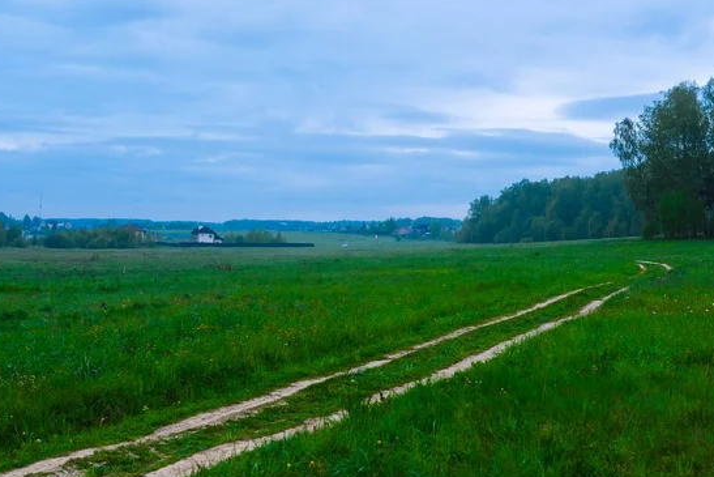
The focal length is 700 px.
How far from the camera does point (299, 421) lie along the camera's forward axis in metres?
9.69

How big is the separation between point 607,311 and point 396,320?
6008 millimetres

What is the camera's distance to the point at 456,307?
69.5 feet

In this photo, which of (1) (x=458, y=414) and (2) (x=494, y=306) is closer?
(1) (x=458, y=414)

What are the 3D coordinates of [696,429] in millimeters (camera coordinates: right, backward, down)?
(3856, -7962, 2165)

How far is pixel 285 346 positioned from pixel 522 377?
17.5 feet

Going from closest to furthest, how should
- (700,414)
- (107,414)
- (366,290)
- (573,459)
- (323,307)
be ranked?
(573,459) → (700,414) → (107,414) → (323,307) → (366,290)

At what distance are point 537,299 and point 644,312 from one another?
5.99 m

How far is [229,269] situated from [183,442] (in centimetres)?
4491

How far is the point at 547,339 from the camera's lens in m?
14.4

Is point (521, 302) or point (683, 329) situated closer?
point (683, 329)

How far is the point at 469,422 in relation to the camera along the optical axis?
840 centimetres

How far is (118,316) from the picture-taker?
20.4 metres

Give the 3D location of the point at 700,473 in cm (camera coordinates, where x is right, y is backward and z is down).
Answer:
(330, -674, 226)

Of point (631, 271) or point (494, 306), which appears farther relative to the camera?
point (631, 271)

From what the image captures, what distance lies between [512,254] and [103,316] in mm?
54001

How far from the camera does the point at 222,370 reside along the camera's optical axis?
1242cm

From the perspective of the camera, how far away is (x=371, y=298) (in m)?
23.6

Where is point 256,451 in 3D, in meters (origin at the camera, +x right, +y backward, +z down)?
(-1.11, -7.71, 2.35)

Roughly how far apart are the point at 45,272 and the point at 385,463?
165 feet

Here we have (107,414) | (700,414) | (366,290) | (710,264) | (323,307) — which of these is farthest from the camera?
(710,264)

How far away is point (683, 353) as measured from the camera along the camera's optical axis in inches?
476

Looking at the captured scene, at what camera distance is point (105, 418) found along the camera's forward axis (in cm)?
1017
